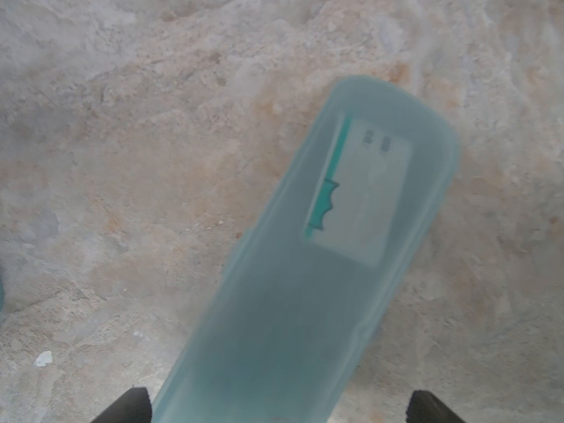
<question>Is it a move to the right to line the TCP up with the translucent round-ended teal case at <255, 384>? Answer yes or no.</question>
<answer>No.</answer>
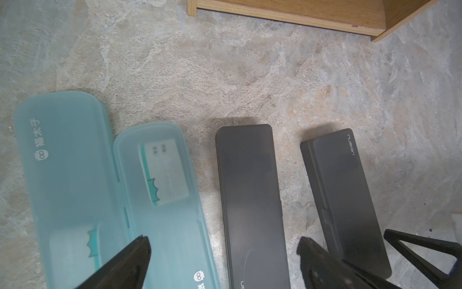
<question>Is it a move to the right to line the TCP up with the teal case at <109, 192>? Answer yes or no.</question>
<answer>No.</answer>
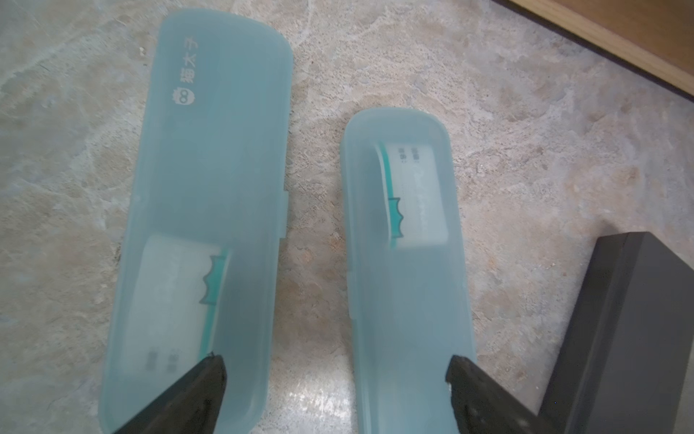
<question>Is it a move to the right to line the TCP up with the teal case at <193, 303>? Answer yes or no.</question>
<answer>No.</answer>
